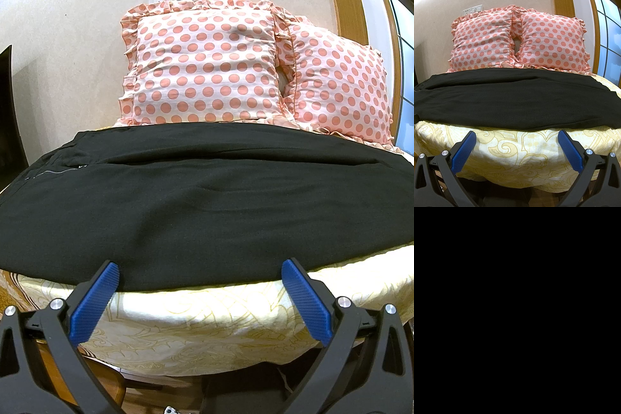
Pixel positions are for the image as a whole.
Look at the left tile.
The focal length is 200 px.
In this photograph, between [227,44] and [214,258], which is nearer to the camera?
[214,258]

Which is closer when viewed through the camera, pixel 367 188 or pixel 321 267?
pixel 321 267

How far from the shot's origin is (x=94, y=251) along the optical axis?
0.369 ft

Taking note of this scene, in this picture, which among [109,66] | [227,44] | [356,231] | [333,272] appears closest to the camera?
[333,272]

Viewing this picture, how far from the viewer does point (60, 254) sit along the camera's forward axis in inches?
4.21

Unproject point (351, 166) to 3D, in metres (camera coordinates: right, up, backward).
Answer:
(0.234, 0.066, -0.246)

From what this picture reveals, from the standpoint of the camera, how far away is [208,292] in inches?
4.09

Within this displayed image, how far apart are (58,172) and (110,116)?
0.456 metres

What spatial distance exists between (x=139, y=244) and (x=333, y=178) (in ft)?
0.764

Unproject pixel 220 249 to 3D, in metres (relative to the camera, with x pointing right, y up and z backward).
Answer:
(0.008, -0.027, -0.122)

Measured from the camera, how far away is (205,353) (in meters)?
0.107

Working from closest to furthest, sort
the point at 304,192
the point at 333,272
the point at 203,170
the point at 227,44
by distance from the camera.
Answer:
the point at 333,272 < the point at 304,192 < the point at 203,170 < the point at 227,44

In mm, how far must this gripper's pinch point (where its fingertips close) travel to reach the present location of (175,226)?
30

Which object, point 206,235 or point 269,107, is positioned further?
point 269,107

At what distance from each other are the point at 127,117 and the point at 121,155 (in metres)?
0.355

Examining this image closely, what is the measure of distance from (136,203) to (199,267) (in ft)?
0.270

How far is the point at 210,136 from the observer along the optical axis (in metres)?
0.299

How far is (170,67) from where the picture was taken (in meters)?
0.412

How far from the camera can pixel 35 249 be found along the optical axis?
0.350 feet

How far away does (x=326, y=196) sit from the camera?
0.177 m

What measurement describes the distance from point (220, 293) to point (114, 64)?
2.436 feet

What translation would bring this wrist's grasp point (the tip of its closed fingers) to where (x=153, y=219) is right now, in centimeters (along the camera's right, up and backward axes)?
(-3.5, 2.6, -0.8)

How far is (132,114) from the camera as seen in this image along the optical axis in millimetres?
496

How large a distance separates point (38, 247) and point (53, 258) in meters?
0.024

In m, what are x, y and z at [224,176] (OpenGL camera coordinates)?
(0.018, 0.032, -0.204)

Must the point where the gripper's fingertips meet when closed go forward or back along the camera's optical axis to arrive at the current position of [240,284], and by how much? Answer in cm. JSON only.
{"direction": "back", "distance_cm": 2.2}

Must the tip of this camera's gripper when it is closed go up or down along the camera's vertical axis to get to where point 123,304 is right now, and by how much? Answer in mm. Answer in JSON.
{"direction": "down", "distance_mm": 20}
